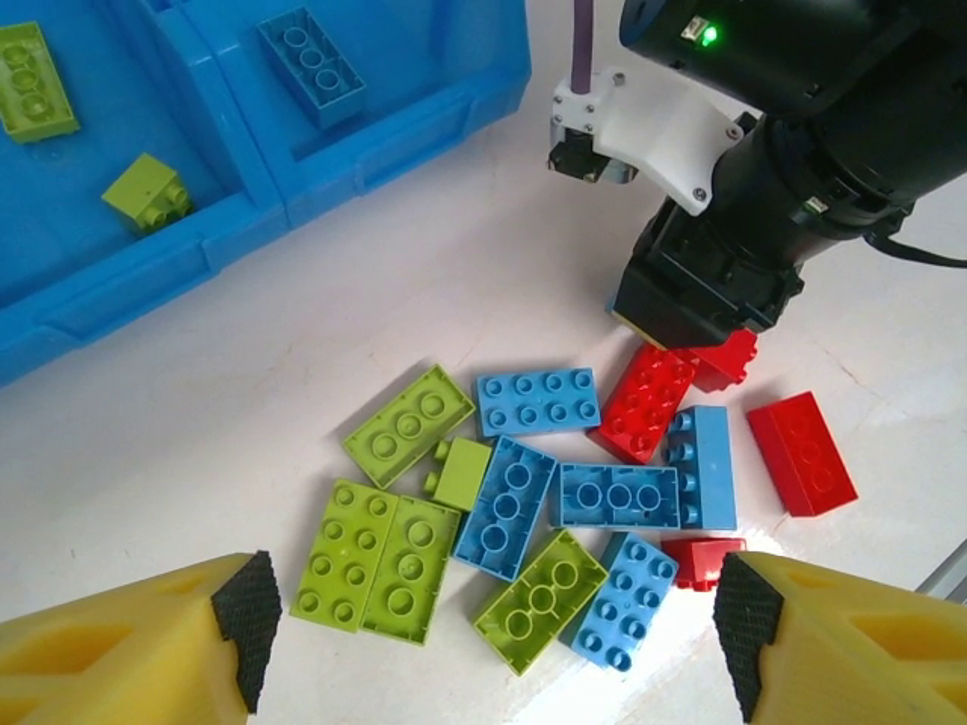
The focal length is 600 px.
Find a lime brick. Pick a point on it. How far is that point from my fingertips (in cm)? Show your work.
Where the fingertips would meet: at (494, 582), depth ≈ 9.4 cm
Lime brick: at (541, 600), depth ≈ 28.4 cm
Forward = object depth - fingertip depth = 28.4 - 9.4 = 19.0 cm
Right of the fingertips ≈ 2.6 cm
Down from the fingertips ≈ 8.0 cm
Total distance = √(forward² + right² + down²) = √(19.0² + 2.6² + 8.0²) = 20.8 cm
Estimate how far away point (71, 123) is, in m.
0.307
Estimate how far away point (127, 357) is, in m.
0.296
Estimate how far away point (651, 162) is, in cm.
23.6
